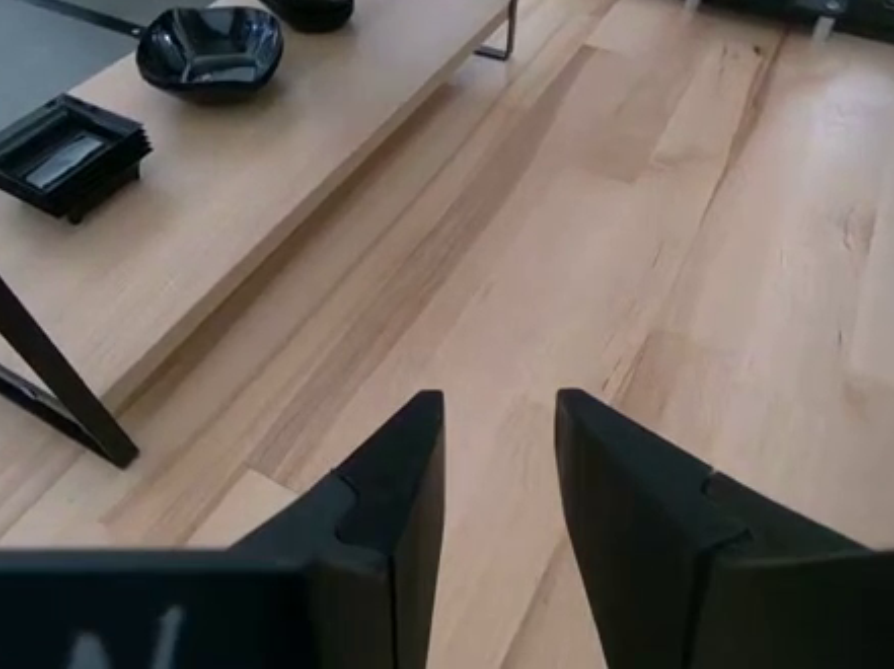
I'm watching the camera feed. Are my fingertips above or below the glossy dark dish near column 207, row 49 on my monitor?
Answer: below
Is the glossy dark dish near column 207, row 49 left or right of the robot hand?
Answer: left
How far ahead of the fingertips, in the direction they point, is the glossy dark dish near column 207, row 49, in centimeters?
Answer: 32.5 cm
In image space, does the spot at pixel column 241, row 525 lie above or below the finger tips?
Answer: below
